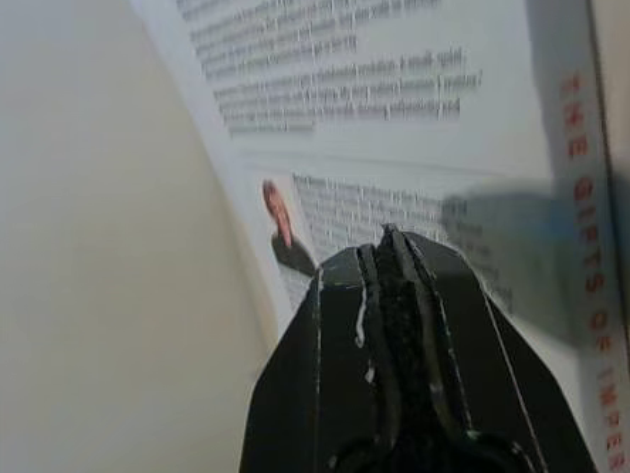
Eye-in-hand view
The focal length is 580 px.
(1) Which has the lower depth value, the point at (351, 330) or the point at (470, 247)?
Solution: The point at (351, 330).
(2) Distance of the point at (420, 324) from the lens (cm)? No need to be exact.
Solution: About 7 cm.
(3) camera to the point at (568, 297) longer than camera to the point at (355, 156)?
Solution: No.
